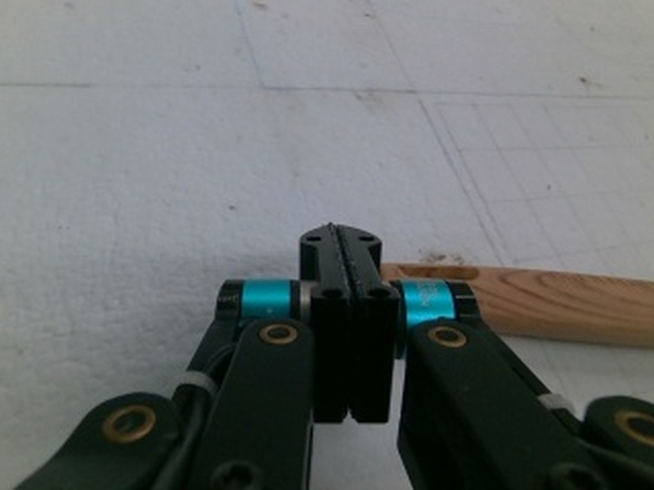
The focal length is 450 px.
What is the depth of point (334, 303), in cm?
7.0
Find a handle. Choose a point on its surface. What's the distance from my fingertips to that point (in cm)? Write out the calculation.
Where the fingertips would meet: at (332, 274), depth ≈ 11.4 cm
Handle: at (575, 305), depth ≈ 12.2 cm
Ahead = object depth - fingertip depth = 12.2 - 11.4 = 0.8 cm
Right of the fingertips ≈ 6.8 cm
Down from the fingertips ≈ 0.9 cm
Straight-line distance = sqrt(ahead^2 + right^2 + down^2) = sqrt(0.8^2 + 6.8^2 + 0.9^2) = 6.9 cm
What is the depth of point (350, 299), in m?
0.070
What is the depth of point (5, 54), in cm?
13.3
